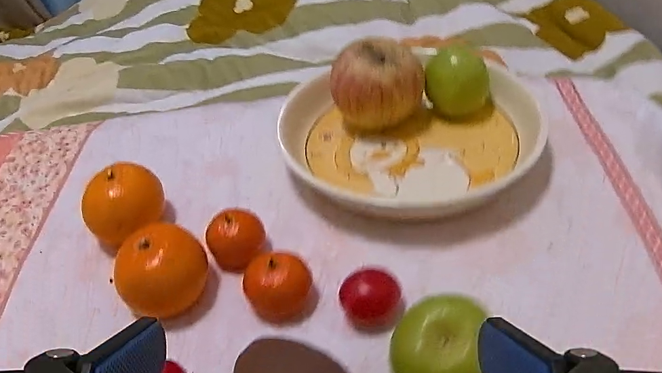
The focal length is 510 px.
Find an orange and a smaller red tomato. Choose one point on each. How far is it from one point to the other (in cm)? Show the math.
Orange: pixel (161, 267), depth ≈ 27.6 cm
Smaller red tomato: pixel (369, 295), depth ≈ 26.1 cm
Offset across the image ≈ 11.6 cm
Depth offset = 27.6 − 26.1 = 1.5 cm
Distance = √(offset across the image² + depth offset²) = √(11.6² + 1.5²) = 11.7 cm
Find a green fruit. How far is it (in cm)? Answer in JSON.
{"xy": [455, 74], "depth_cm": 36.6}
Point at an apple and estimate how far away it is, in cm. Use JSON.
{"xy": [433, 344], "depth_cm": 21.1}
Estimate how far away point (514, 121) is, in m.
0.369
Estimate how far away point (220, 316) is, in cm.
29.3
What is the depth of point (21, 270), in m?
0.344
